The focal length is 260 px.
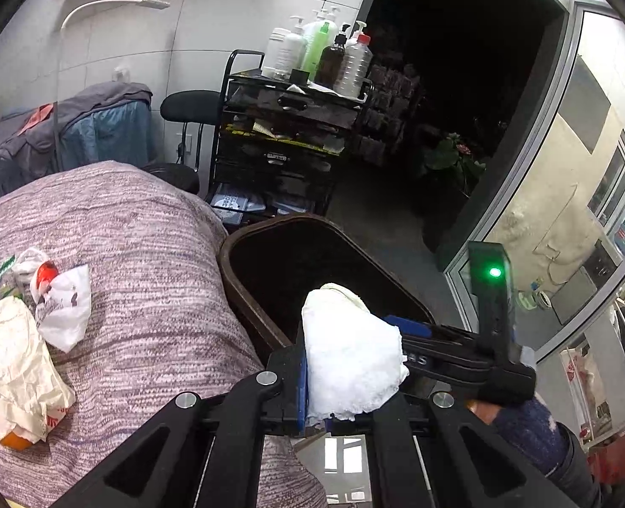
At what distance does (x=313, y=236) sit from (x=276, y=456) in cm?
33.7

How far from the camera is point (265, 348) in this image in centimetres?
26.4

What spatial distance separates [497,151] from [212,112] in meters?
1.399

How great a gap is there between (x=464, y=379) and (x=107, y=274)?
0.282m

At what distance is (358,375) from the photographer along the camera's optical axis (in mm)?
74

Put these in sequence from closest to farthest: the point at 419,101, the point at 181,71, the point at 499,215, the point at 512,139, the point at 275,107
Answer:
the point at 275,107, the point at 181,71, the point at 512,139, the point at 499,215, the point at 419,101

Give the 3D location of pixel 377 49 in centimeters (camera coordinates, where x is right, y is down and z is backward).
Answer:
(63.4, -203.9, -194.1)

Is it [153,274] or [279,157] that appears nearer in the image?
[153,274]

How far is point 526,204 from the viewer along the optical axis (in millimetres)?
1098

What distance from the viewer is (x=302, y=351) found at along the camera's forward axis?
91mm

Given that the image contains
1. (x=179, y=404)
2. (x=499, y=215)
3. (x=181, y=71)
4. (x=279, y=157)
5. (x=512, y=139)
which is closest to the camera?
(x=179, y=404)

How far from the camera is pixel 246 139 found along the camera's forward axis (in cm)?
60.1

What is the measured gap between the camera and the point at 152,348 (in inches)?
5.74

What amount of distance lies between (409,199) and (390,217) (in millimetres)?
581

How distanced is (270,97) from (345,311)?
1.907 ft

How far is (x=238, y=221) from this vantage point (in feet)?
2.147

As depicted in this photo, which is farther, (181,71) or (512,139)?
(512,139)

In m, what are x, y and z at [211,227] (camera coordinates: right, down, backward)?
(-0.148, -0.039, -0.361)

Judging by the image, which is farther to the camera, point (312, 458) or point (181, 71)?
point (181, 71)

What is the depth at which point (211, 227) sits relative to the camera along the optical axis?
1.195ft

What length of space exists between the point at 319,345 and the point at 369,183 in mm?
2442

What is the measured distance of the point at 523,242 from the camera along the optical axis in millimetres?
1289

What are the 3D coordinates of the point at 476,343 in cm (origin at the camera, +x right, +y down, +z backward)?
(11.1, 6.0, -14.4)
